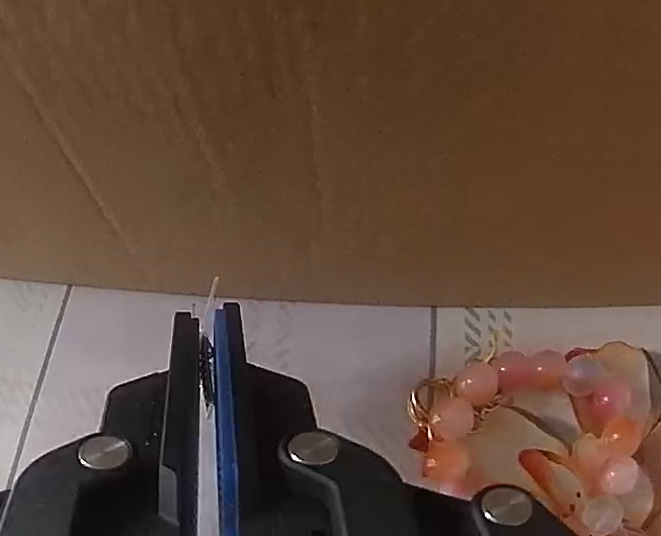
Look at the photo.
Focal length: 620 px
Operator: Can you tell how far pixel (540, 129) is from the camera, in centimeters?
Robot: That's 9.4 centimeters.
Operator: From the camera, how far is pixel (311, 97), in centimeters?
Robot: Pixel (311, 97) sits about 9.0 centimeters away.
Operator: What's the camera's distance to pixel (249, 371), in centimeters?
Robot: It's about 10.2 centimeters away.
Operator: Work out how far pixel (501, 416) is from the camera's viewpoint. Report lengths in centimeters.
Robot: I'd estimate 14.3 centimeters.
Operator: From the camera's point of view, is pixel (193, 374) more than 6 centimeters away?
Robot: Yes.
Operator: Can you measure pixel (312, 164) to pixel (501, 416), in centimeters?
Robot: My estimate is 7.9 centimeters.
